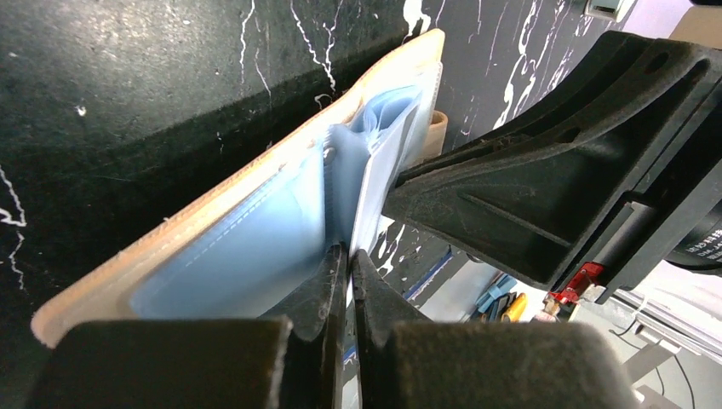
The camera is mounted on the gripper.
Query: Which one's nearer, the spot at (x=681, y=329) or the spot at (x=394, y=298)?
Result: The spot at (x=394, y=298) is closer to the camera.
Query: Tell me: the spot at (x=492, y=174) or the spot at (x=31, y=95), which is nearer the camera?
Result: That's the spot at (x=31, y=95).
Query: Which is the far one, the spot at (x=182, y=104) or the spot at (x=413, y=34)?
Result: The spot at (x=413, y=34), it's more distant.
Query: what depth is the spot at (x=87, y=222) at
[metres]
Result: 0.084 meters, roughly.
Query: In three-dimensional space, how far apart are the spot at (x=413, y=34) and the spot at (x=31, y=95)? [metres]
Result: Estimated: 0.123 meters.
